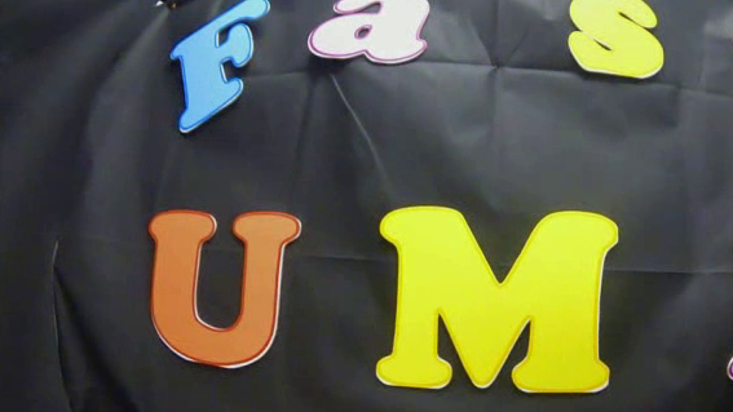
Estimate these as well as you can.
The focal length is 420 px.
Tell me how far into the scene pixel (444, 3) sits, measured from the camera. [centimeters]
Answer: 67.4 centimeters.
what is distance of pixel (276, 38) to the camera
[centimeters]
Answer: 73.9 centimeters.
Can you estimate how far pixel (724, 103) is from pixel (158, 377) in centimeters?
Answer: 114.2 centimeters.
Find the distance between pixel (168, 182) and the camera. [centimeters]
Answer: 71.1 centimeters.
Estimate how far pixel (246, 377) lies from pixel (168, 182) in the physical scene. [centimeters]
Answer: 41.4 centimeters.
